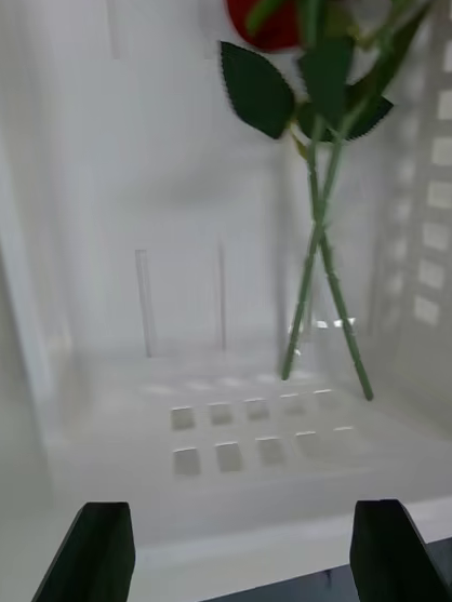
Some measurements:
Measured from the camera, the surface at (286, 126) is 9.6 in away.
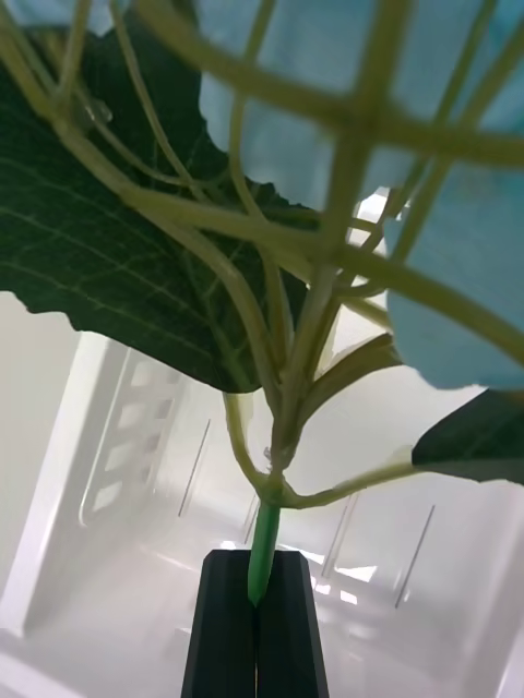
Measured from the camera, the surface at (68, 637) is 8.7 in away.
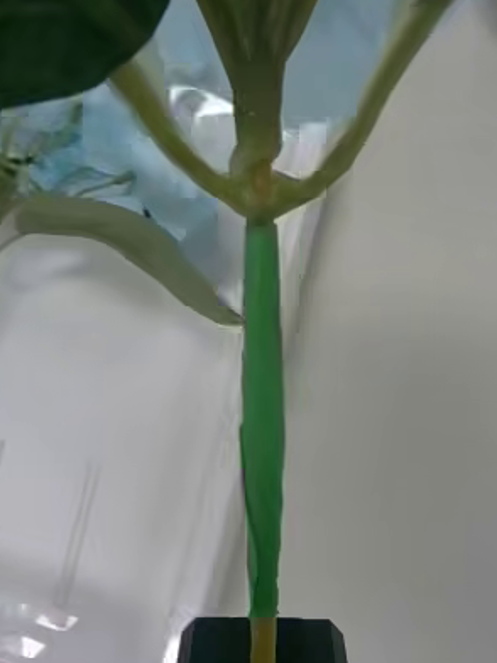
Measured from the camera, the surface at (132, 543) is 12.9 in away.
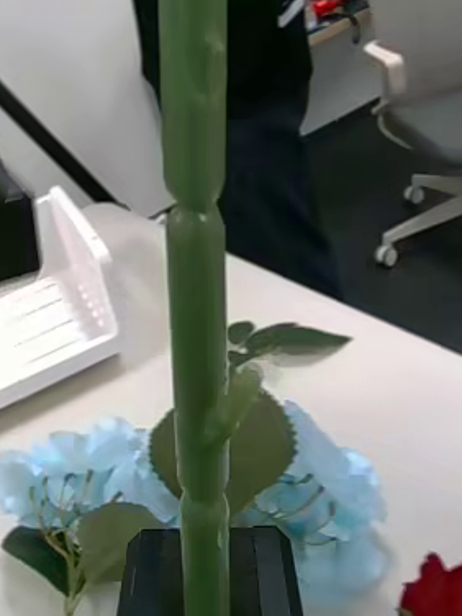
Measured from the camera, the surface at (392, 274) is 77.1 in away.
